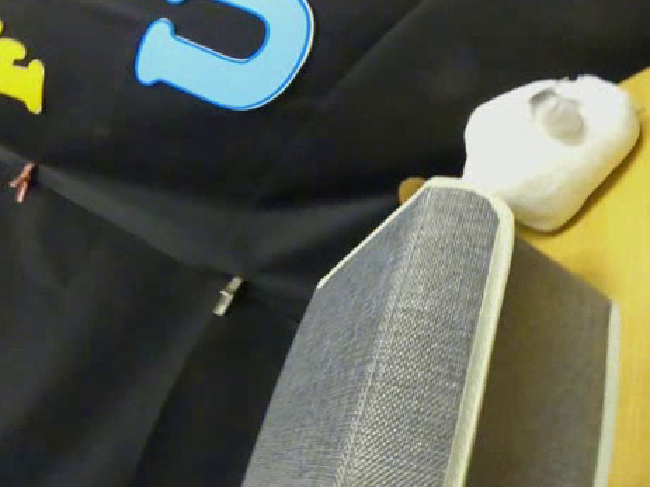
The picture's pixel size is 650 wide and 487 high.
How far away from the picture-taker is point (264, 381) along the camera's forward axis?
3.325 feet

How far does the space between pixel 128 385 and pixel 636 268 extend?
3.179 feet

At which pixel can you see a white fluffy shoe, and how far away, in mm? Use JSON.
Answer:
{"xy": [551, 149], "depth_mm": 354}

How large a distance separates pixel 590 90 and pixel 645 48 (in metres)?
0.264

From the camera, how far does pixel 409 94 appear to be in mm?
690

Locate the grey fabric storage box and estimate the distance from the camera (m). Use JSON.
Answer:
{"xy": [428, 413], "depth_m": 0.167}

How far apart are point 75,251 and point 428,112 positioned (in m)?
0.891

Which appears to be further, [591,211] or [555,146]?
[591,211]

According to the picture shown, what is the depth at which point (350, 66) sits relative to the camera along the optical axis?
0.680 meters

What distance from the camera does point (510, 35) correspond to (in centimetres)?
54.3

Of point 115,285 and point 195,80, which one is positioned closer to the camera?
point 195,80

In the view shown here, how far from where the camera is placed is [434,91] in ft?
2.191

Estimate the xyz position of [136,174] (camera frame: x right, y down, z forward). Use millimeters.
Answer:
(-467, -214, 1067)

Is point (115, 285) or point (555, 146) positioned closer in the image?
point (555, 146)

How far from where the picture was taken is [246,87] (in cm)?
77.1

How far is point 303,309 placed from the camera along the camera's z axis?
3.695ft

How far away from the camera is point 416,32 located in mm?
595

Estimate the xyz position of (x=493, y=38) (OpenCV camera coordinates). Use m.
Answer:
(0.203, -0.342, 0.556)

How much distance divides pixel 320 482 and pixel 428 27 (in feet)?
2.097
